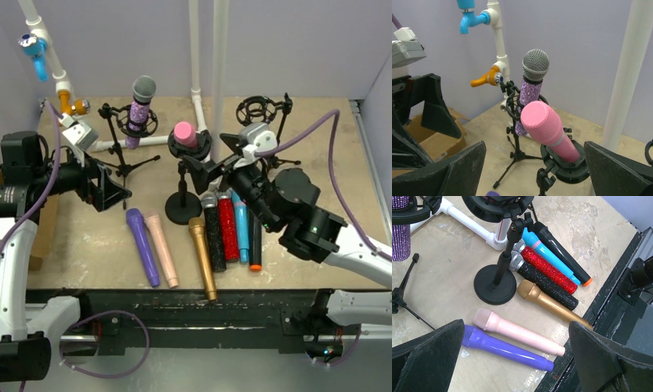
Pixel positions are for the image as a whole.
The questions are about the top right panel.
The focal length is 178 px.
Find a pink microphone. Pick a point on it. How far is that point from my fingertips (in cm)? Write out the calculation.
Where the fingertips would meet: at (534, 143), depth ≈ 14.6 cm
Pink microphone: at (546, 129), depth ≈ 20.6 cm
Forward = object depth - fingertip depth = 20.6 - 14.6 = 6.0 cm
Right of the fingertips ≈ 1.3 cm
Down from the fingertips ≈ -0.3 cm
Total distance = √(forward² + right² + down²) = √(6.0² + 1.3² + (-0.3)²) = 6.1 cm
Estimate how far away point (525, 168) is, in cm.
59.4
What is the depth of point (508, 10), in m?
0.794
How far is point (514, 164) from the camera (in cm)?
61.0
